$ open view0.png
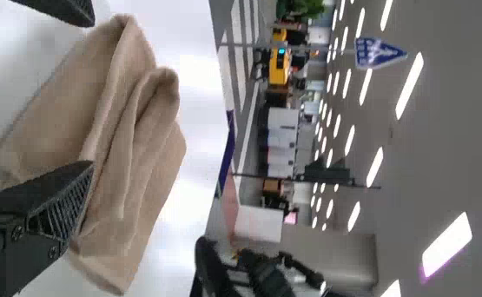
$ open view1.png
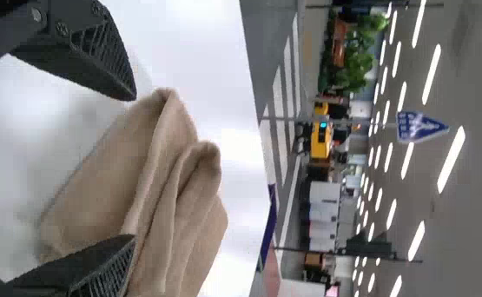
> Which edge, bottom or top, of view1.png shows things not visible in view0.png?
top
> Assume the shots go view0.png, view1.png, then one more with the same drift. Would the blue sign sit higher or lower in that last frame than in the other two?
lower
